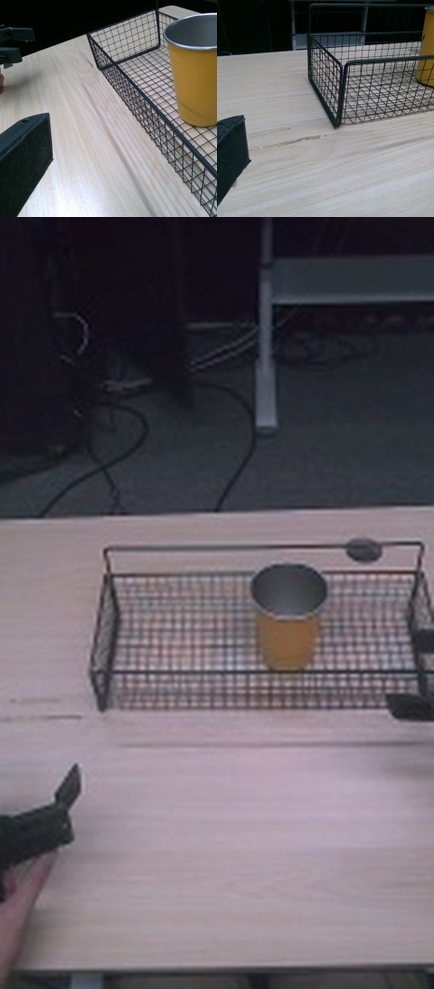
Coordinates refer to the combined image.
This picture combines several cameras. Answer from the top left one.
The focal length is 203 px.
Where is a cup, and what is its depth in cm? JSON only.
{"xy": [207, 72], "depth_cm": 19.0}
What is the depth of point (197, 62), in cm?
18.5
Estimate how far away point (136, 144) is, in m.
0.25
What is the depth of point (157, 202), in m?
0.20
